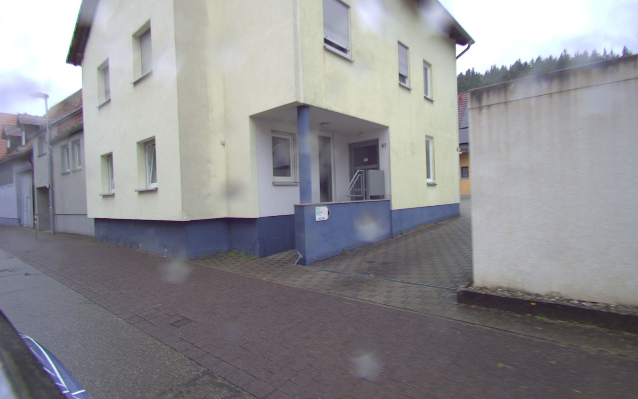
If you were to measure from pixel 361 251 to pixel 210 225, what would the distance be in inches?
143

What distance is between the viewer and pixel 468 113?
13.6 feet

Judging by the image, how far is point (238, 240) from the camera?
804 centimetres

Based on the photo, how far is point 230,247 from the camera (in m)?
8.26

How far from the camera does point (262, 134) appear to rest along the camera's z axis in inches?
302

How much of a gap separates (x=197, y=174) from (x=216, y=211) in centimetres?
98

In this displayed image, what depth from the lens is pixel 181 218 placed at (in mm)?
7267

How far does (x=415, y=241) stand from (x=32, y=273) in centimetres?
901

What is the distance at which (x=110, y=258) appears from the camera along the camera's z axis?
8639mm

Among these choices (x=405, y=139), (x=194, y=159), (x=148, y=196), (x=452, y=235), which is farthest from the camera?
(x=405, y=139)

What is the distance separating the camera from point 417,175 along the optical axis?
10.3 meters

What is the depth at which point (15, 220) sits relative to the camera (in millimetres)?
22117

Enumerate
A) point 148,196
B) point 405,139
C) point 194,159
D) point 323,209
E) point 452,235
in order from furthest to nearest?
point 405,139 > point 452,235 > point 148,196 > point 194,159 > point 323,209

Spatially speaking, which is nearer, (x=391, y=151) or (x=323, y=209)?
(x=323, y=209)

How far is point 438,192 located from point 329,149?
442cm

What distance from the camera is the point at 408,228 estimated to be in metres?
9.73

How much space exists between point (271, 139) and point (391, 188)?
356 cm

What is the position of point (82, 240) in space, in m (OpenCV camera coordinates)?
(-9.09, 1.62, 13.03)

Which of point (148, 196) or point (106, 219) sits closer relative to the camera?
point (148, 196)

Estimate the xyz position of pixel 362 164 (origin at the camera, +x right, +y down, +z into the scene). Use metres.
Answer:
(1.56, -1.06, 10.64)

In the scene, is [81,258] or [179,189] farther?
[81,258]

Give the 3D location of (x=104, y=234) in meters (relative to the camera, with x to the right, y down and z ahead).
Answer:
(-7.07, 1.17, 11.18)

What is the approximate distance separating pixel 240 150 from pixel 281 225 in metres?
1.97
